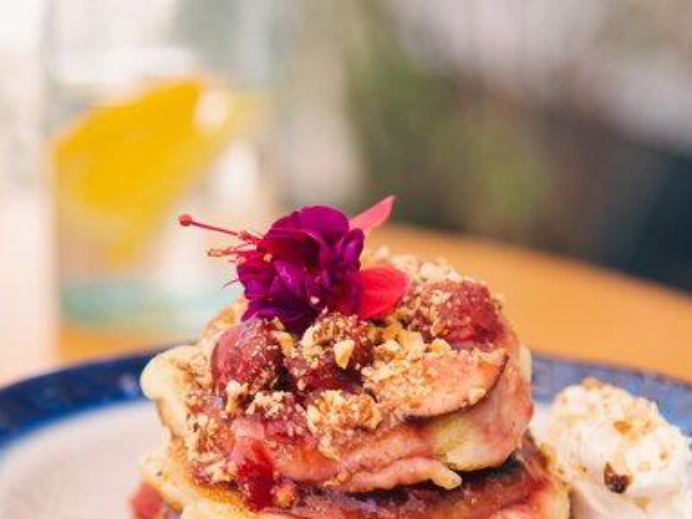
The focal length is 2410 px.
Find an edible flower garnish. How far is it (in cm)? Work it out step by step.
Pixel: (311, 266)
Opposite edges: (179, 223), (407, 277)
Size in the image = sqrt((407 - 179)^2 + (277 - 223)^2) = 234 px
Actual size: about 5.6 cm
Depth = focal length * actual size / size in the image = 2410 * 5.6 / 234 = 57.7 cm
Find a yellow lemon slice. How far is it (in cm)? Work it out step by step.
Pixel: (136, 165)
Opposite edges: (60, 241), (217, 85)
Size in the image = sqrt((217 - 60)^2 + (241 - 85)^2) = 221 px
Actual size: about 8.0 cm
Depth = focal length * actual size / size in the image = 2410 * 8.0 / 221 = 87.2 cm
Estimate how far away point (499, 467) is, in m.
0.579
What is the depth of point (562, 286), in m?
0.981
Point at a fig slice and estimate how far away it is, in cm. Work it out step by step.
Pixel: (439, 382)
Opposite edges: (376, 393), (504, 368)
Size in the image = sqrt((504 - 376)^2 + (393 - 368)^2) = 130 px
Actual size: about 3.0 cm
Depth = focal length * actual size / size in the image = 2410 * 3.0 / 130 = 55.6 cm
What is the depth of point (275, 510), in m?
0.557
